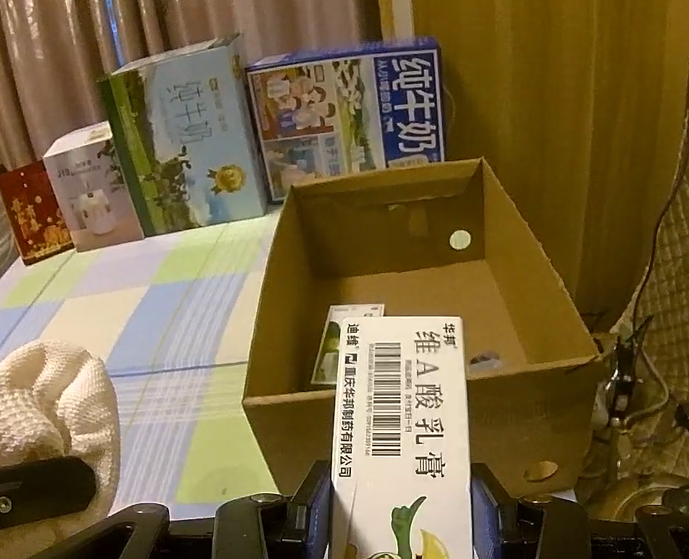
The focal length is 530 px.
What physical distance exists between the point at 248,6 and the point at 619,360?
136.1cm

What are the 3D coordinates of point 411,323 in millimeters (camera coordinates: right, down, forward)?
(19, 13, 155)

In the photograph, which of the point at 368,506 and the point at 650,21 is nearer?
the point at 368,506

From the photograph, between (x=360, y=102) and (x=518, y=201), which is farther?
(x=518, y=201)

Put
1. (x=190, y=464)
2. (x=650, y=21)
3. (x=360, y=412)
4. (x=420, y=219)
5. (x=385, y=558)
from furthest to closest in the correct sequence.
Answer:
(x=650, y=21) > (x=420, y=219) > (x=190, y=464) > (x=360, y=412) > (x=385, y=558)

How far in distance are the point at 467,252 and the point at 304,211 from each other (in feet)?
0.64

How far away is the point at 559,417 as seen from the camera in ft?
1.01

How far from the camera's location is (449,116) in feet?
2.81

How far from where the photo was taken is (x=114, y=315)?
0.67 metres

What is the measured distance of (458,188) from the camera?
57.9 cm

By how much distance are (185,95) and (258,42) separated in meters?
0.91

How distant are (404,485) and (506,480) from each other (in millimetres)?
251

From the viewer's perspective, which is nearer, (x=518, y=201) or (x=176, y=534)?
(x=176, y=534)

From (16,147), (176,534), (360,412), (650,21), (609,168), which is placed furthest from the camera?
(16,147)

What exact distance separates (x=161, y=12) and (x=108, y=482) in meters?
1.68

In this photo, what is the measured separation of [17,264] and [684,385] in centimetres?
119.2

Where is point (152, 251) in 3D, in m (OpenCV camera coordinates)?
(-0.296, -0.049, 0.804)

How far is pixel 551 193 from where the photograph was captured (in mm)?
928

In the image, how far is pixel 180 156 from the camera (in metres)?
0.77

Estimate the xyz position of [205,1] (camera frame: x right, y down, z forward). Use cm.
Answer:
(-43.8, -86.2, 148.6)

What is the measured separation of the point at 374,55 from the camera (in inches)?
28.27

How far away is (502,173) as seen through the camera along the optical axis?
0.91 m

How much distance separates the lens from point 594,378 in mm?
293
